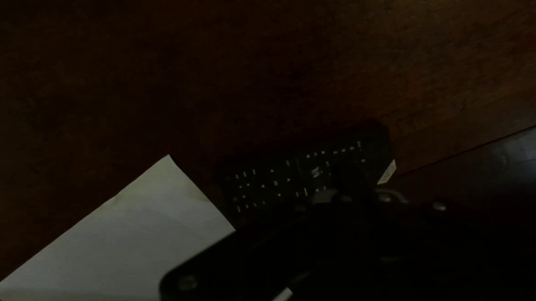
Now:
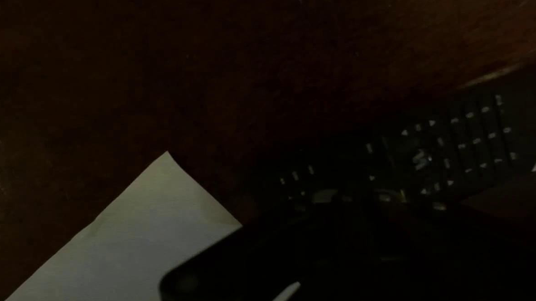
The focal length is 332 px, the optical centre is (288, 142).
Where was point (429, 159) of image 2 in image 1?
[321, 172]
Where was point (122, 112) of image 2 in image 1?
[142, 128]
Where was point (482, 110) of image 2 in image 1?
[350, 148]
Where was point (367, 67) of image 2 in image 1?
[294, 115]
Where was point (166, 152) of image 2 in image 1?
[168, 155]
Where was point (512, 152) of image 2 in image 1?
[366, 173]
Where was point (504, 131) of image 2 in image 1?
[361, 160]
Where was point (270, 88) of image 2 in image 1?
[236, 121]
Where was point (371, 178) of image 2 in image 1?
[288, 179]
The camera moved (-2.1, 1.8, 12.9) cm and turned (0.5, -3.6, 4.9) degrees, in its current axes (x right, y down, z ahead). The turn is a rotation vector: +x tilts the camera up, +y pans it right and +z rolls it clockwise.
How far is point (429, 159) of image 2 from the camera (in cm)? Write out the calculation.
In image 1: (321, 172)
Lens distortion: small
Without the rotation = (321, 172) rotated by (-0.5, 3.6, -4.9) degrees = (345, 171)
Parallax in x = 345 − 429 = -84 px
Pixels from centre = 345 − 288 = 57 px
Depth = (focal length × move right − pixels from centre × move ahead) / parallax = (332 × (-2.1) − 57 × 12.9) / (-84) = (-697.2 − 735.3) / (-84) = -1432.5 / (-84) = 17.1 cm
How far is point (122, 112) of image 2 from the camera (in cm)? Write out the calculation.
In image 1: (142, 128)
Lens distortion: small
Without the rotation = (142, 128) rotated by (-0.5, 3.6, -4.9) degrees = (166, 143)
Parallax in x = 166 − 122 = 44 px
Pixels from centre = 166 − 288 = -122 px
Depth = (focal length × move right − pixels from centre × move ahead) / parallax = (332 × (-2.1) − (-122) × 12.9) / 44 = (-697.2 − (-1573.8)) / 44 = 876.6 / 44 = 19.9 cm
